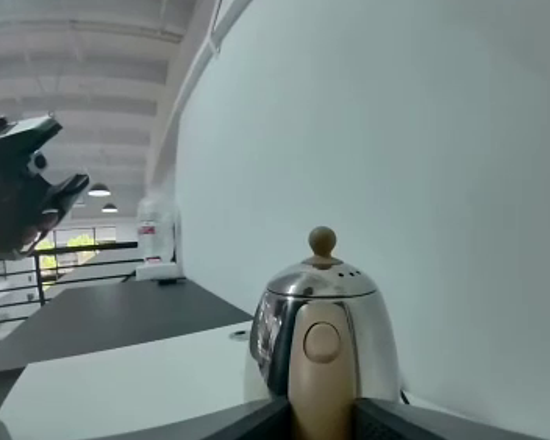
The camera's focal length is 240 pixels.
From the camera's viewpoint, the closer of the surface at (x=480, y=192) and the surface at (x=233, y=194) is the surface at (x=480, y=192).
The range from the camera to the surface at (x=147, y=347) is 48 centimeters.
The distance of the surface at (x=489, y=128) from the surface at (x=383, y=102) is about 18 centimeters.
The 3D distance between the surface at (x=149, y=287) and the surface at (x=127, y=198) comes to 572 centimeters.
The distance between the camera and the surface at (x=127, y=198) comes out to 593 centimeters.
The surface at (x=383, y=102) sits 35 centimeters from the camera.
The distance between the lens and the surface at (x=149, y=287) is 124 centimeters.
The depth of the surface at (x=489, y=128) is 21 centimeters.
